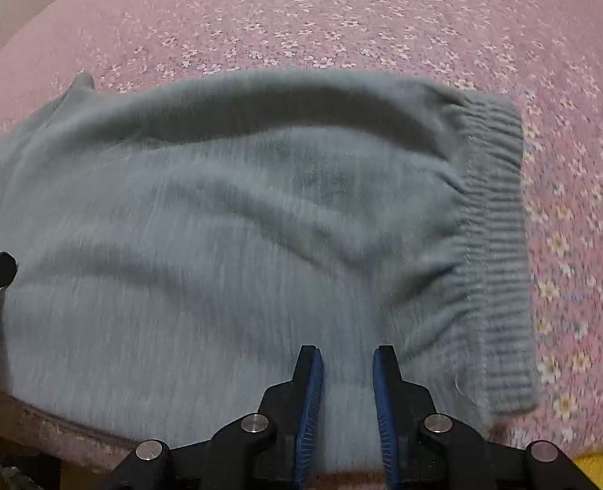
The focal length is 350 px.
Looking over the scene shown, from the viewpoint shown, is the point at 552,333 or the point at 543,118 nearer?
the point at 552,333

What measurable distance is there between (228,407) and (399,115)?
0.397 ft

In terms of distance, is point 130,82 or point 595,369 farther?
point 130,82

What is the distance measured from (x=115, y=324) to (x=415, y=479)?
12.4cm

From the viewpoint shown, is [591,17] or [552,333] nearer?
[552,333]

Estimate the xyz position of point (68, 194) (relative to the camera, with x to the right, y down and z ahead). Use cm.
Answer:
(-13.2, -3.0, 16.5)

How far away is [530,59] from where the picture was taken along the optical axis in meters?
0.179

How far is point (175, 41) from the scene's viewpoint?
0.790 feet

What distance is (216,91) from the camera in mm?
148

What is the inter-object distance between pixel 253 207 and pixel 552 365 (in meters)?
0.132

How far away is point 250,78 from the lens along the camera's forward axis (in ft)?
0.468

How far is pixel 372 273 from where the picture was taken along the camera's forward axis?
0.115 meters

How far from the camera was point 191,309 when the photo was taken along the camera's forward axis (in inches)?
4.96

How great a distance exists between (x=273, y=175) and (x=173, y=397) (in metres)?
0.094

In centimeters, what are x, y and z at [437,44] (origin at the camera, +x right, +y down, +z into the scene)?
(8.4, -13.5, 19.2)

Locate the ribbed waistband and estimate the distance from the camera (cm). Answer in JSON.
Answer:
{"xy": [496, 251], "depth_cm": 9.8}

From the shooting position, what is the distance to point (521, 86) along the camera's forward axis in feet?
0.548

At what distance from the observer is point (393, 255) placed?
0.111 m
